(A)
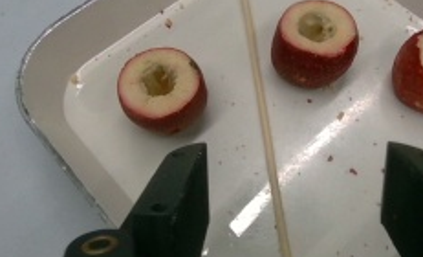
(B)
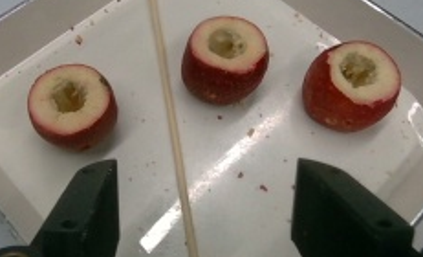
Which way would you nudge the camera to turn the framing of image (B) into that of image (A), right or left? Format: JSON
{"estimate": "left"}
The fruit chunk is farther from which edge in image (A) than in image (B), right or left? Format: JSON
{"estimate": "left"}
